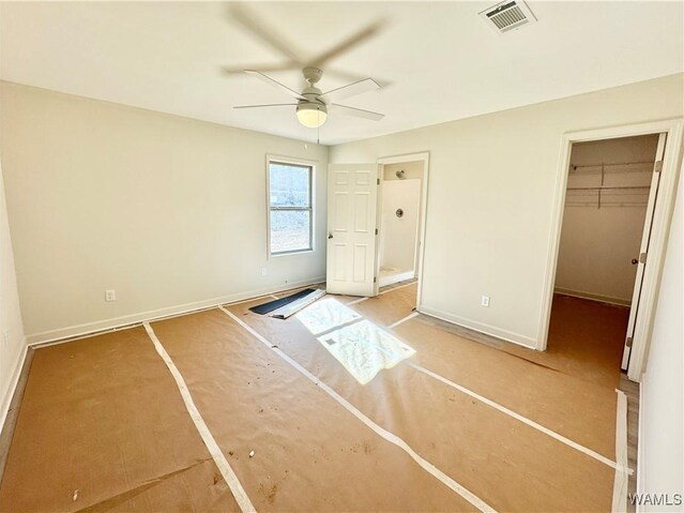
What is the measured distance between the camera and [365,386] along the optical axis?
240 centimetres

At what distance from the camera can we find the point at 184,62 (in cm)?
216

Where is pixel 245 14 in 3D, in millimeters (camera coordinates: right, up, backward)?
(-530, 1332, -1624)

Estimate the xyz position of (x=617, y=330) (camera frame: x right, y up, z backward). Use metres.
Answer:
(3.31, -0.89, -3.55)

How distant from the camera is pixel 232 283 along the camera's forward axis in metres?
4.26

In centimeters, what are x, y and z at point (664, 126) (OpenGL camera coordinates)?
(245, 98, -225)

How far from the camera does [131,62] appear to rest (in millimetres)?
2179

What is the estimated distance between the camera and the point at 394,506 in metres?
1.44

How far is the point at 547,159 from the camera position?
9.25 ft

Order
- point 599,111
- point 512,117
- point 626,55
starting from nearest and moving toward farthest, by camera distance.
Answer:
point 626,55
point 599,111
point 512,117

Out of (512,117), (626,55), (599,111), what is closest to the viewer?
(626,55)

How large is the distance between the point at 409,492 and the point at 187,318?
3137mm

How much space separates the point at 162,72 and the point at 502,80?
8.91 ft

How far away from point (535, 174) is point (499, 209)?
0.46m

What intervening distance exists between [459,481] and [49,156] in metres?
4.16

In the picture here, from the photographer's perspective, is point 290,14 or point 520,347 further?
point 520,347

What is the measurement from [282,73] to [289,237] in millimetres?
2922

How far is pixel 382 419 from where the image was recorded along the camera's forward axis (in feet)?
6.64

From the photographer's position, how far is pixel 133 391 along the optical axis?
2.25m

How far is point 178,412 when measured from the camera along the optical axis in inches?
80.5

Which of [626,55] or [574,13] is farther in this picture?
[626,55]

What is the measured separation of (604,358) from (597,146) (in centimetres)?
344

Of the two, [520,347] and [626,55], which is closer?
[626,55]
